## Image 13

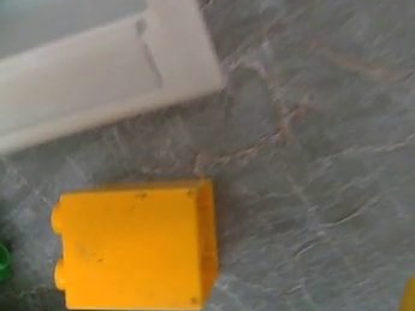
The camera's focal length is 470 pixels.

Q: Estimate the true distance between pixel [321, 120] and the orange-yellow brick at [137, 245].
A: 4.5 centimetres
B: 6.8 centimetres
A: B
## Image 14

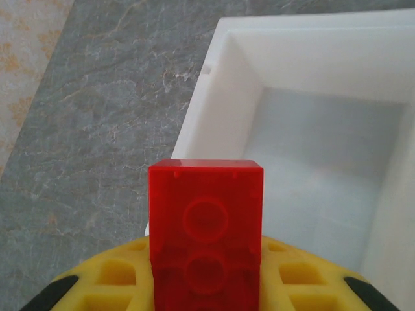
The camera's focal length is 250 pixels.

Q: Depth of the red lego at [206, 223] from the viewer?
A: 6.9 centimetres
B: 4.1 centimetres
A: A
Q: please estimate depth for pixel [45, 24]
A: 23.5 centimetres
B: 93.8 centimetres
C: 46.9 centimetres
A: C
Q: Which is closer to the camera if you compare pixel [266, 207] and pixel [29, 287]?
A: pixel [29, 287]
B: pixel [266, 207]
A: B
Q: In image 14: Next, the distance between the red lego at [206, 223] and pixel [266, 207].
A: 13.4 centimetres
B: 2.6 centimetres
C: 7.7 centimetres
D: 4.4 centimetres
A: A
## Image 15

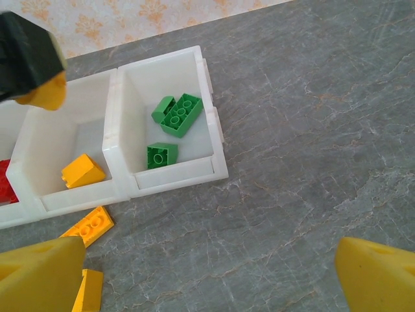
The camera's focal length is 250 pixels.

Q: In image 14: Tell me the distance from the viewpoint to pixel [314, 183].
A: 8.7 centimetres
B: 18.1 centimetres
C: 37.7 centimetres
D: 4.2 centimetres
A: B
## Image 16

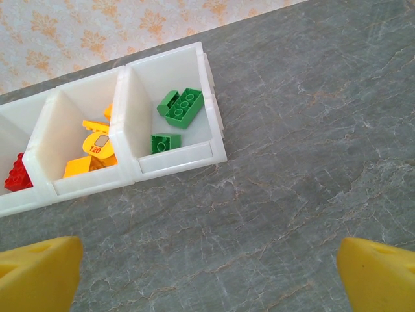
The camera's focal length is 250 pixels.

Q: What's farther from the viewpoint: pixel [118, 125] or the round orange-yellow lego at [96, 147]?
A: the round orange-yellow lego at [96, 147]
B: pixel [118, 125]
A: A
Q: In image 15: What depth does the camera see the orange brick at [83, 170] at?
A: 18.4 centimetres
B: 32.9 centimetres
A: B
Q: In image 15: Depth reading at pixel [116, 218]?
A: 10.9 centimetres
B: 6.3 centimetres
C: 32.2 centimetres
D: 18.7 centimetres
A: C
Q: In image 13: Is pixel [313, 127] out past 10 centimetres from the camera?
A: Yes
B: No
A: A
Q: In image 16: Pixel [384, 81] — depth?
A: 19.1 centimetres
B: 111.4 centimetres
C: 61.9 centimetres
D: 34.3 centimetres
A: D
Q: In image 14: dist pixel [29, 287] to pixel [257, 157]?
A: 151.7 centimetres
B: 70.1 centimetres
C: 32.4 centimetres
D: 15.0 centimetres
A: C
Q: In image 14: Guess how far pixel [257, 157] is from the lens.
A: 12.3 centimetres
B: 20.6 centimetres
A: B
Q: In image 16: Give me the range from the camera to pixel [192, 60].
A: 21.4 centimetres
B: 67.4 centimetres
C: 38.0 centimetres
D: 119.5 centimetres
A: C
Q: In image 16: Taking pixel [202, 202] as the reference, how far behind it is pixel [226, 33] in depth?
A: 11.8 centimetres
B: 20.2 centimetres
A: B
